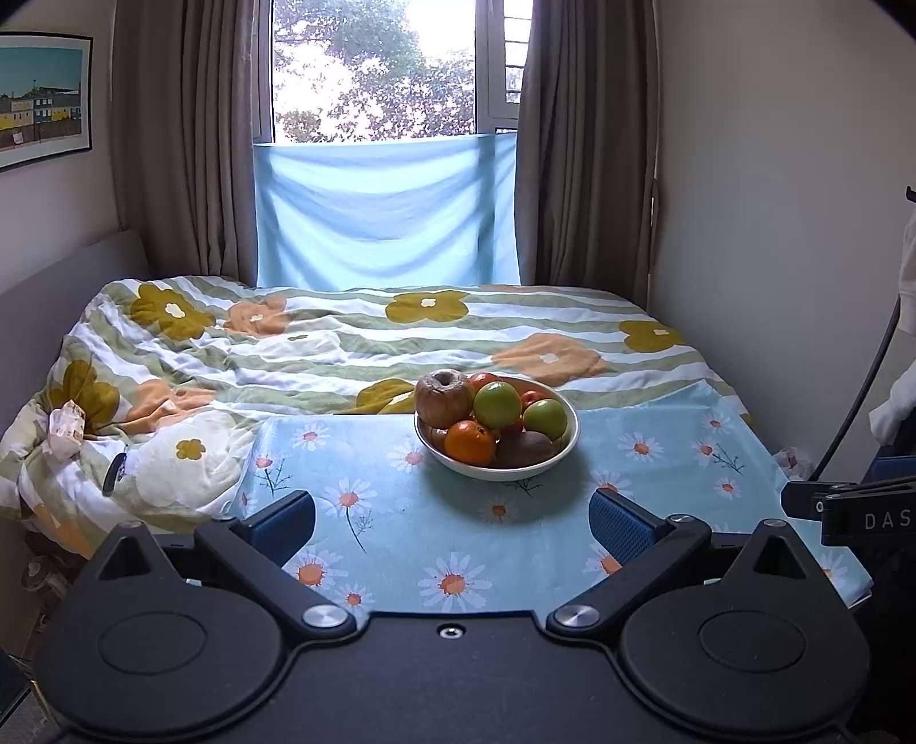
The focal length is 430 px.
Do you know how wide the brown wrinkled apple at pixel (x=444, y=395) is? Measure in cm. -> 6.7 cm.
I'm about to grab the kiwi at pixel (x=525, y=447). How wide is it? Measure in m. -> 0.038 m.
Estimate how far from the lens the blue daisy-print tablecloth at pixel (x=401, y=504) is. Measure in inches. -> 17.4 in.
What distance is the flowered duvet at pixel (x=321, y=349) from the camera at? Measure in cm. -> 113.4 cm.
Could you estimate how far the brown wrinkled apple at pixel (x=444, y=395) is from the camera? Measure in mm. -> 474 mm.
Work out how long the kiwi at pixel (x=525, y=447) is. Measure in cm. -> 6.3 cm.
